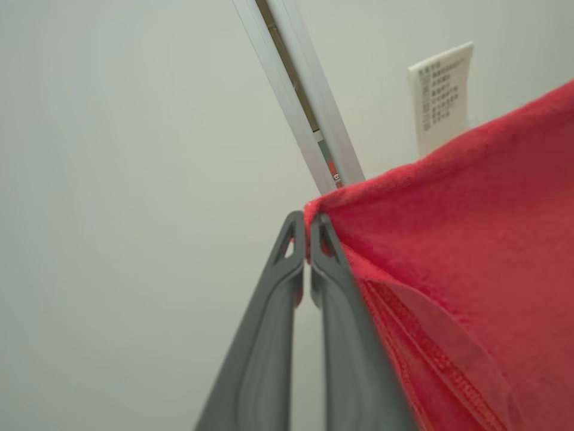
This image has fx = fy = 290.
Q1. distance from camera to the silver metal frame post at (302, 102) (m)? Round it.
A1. 0.45m

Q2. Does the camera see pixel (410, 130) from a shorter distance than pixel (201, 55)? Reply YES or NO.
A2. NO

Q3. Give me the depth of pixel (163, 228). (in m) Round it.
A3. 0.42m

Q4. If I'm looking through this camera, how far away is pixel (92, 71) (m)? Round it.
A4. 0.37m

